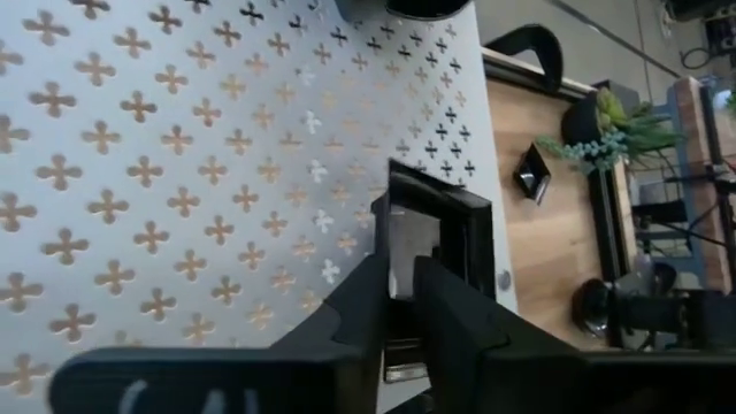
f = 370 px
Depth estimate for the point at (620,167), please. It's about 71.7 centimetres away.
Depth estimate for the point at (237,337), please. It's about 9.7 centimetres away.
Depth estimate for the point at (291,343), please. It's about 5.8 centimetres away.
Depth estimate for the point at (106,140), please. It's about 8.4 centimetres away.
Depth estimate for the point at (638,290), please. It's about 64.3 centimetres away.
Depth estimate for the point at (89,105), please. It's about 8.3 centimetres away.
